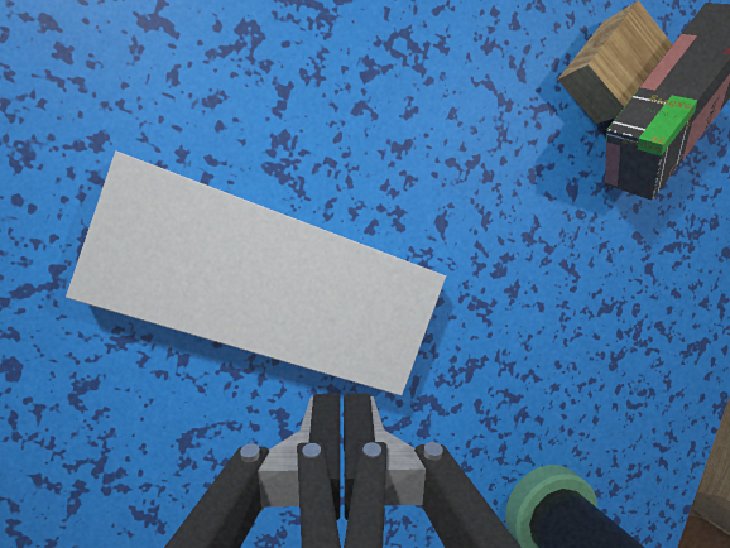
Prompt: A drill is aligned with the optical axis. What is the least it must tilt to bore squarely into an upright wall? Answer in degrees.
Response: 74°

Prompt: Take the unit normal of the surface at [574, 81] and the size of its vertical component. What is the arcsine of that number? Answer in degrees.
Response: 0°

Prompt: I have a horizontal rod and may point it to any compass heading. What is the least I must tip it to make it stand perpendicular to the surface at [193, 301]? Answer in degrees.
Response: 90°

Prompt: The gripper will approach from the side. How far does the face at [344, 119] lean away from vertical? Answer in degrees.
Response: 90°

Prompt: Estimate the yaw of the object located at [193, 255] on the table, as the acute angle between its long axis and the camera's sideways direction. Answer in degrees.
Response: 21°

